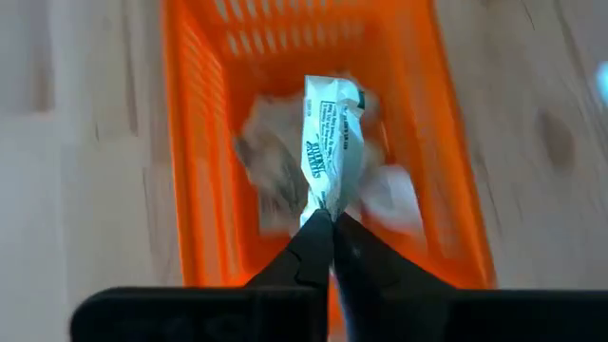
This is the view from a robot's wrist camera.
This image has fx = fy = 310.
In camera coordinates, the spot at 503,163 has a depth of 18.0 centimeters.
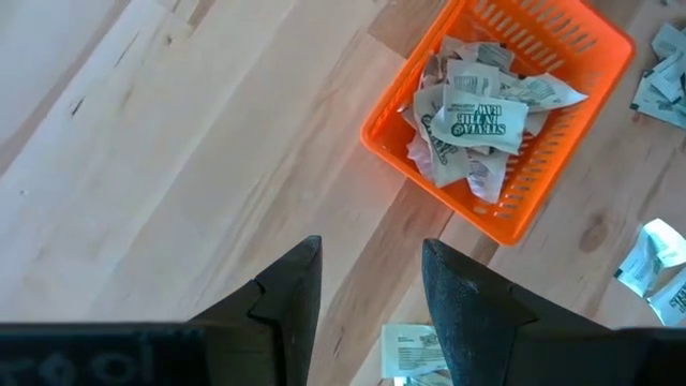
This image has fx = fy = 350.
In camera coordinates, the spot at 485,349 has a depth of 7.2 centimeters.
